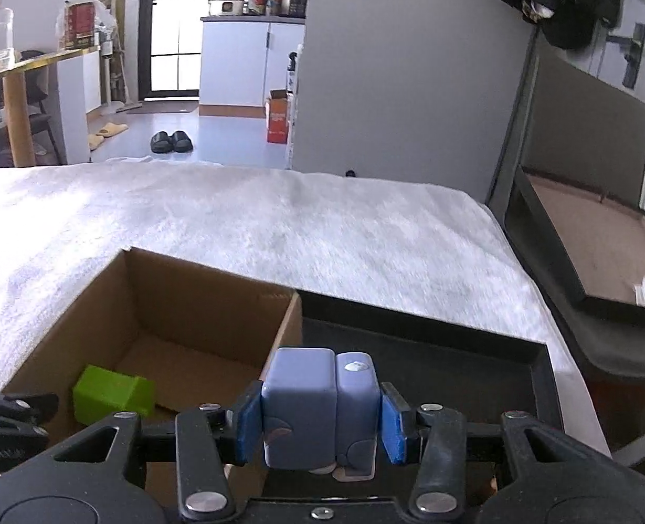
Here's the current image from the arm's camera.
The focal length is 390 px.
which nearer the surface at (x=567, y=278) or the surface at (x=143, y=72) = surface at (x=567, y=278)
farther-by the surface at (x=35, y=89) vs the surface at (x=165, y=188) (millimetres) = 532
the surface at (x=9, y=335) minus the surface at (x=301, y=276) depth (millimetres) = -154
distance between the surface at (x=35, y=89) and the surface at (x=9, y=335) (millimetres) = 1431
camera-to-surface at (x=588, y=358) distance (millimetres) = 407
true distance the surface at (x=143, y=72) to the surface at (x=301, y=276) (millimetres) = 3150
